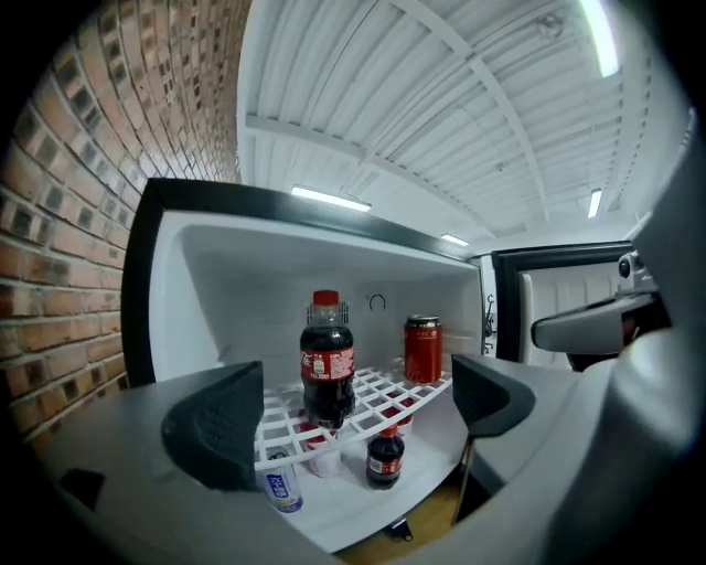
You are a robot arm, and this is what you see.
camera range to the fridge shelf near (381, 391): 234 millimetres
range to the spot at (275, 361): 253 millimetres
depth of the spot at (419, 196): 2441 millimetres
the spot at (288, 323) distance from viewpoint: 275 millimetres
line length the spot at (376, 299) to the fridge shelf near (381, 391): 199 millimetres
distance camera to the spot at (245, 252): 112 millimetres
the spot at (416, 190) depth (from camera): 2183 millimetres
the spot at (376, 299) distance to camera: 383 millimetres
